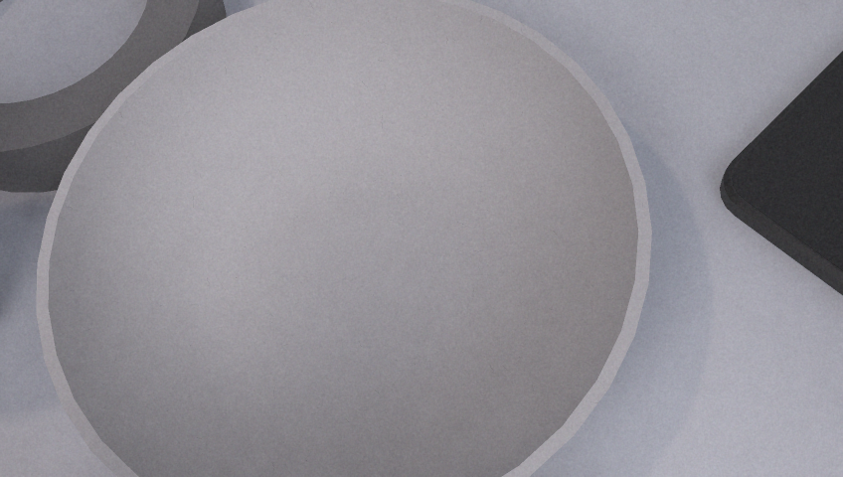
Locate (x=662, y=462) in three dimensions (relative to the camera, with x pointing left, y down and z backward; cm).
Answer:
(-5.9, 5.5, -21.3)

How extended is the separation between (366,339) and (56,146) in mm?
107

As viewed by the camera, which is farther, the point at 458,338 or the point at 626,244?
the point at 458,338

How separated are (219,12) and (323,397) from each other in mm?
134

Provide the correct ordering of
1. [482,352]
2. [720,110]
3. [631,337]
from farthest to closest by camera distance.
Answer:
1. [720,110]
2. [482,352]
3. [631,337]

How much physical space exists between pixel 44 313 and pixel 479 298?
0.355 feet

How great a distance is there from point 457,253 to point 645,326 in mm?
54

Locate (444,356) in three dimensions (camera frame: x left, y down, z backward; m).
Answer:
(-0.006, 0.031, -0.226)

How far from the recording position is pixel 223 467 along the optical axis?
0.666 ft

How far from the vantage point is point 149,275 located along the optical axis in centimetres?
23.3

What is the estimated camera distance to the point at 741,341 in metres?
0.224

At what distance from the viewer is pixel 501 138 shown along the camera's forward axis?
0.240 meters

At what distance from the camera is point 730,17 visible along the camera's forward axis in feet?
0.879

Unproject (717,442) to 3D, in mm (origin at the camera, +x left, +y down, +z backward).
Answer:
(-73, 50, -213)

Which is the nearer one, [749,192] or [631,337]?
[631,337]

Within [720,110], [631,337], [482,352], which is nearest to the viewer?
[631,337]

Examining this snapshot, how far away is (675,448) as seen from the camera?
21.4 centimetres

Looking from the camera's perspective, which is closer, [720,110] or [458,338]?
[458,338]

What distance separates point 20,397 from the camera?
0.784 feet

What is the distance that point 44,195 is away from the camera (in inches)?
10.53

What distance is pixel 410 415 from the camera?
0.220 m

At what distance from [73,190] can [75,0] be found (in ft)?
0.372

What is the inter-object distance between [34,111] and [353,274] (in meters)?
0.106
